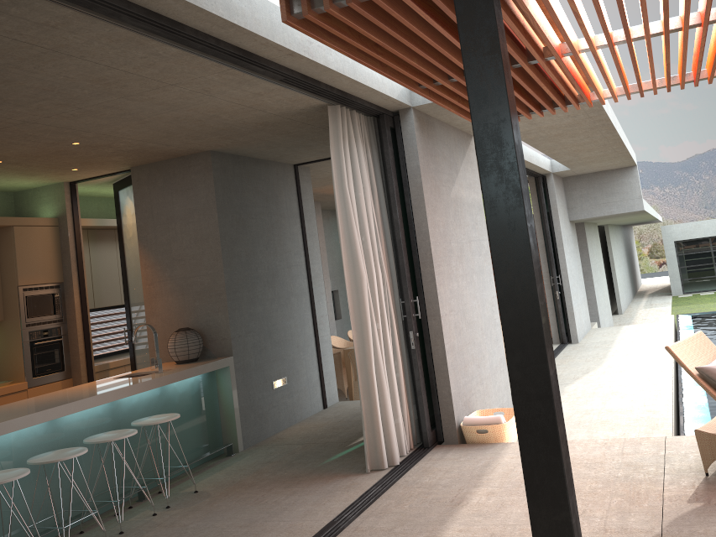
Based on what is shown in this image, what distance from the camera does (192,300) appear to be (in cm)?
754

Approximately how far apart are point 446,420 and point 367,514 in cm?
171

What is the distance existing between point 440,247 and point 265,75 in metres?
2.64

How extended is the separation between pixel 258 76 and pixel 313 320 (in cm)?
452

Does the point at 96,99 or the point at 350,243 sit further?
the point at 350,243

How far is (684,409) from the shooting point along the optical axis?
794cm

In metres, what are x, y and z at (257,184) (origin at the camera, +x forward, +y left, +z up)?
(8.16, 1.11, 0.93)

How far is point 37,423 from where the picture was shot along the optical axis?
204 inches

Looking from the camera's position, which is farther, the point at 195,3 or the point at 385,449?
the point at 385,449

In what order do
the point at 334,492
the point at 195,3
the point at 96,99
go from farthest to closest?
the point at 334,492
the point at 96,99
the point at 195,3

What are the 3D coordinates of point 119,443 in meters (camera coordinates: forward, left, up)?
(6.10, 1.89, -1.38)

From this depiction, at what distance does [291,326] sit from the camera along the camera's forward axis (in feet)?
27.9

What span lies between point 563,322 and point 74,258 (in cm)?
919

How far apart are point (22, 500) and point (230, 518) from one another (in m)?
1.39

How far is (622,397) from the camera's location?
29.2 ft

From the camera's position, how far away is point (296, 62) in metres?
4.73

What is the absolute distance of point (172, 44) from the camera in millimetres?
4023

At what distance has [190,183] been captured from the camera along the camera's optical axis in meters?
7.50

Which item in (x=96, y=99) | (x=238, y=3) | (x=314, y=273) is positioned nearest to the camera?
(x=238, y=3)

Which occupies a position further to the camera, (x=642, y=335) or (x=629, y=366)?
(x=642, y=335)

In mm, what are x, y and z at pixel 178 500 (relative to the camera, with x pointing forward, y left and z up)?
(5930, 1377, -1770)

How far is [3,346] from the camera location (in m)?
7.75

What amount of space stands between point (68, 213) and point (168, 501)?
3686 millimetres
